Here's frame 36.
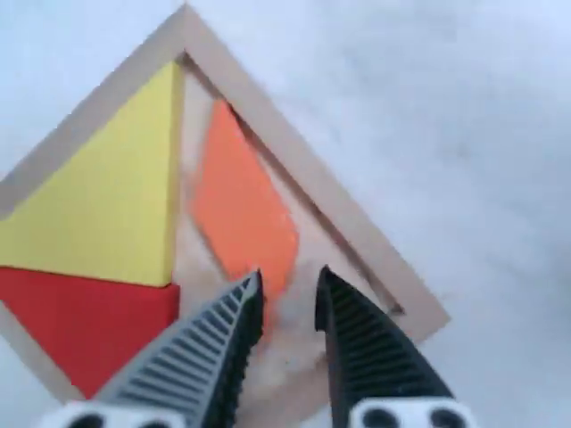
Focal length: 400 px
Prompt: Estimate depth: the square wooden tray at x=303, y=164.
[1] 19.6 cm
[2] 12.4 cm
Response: [2] 12.4 cm

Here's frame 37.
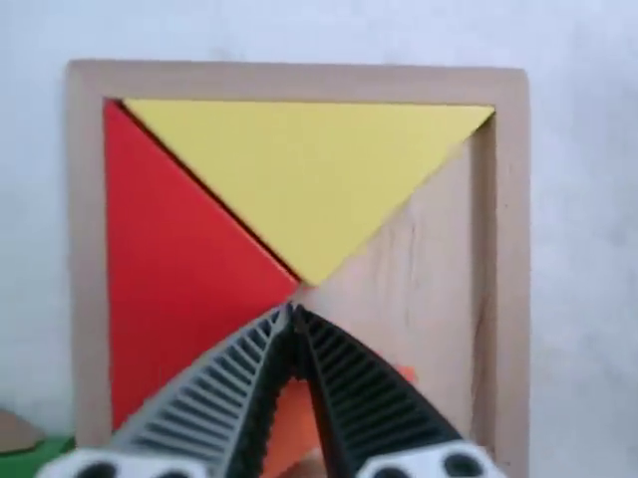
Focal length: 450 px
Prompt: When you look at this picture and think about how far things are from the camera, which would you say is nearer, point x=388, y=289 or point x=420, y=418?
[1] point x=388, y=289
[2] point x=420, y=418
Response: [2] point x=420, y=418

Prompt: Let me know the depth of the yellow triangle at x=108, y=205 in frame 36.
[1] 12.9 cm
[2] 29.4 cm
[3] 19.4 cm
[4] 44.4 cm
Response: [1] 12.9 cm

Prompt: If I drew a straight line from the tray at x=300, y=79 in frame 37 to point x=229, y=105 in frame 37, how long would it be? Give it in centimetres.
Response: 2.0 cm

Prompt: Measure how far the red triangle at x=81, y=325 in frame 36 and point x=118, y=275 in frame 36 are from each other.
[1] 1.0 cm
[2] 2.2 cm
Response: [2] 2.2 cm

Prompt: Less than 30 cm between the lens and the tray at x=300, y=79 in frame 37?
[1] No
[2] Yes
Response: [2] Yes

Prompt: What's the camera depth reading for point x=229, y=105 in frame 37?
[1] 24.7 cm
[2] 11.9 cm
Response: [2] 11.9 cm

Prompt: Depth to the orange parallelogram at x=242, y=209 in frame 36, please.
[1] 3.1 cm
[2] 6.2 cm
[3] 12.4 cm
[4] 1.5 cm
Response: [3] 12.4 cm

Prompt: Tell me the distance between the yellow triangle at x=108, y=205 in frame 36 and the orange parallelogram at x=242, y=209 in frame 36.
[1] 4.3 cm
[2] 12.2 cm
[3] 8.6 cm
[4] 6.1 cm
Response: [1] 4.3 cm

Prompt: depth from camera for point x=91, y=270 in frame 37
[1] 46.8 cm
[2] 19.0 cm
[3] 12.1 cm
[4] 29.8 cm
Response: [3] 12.1 cm

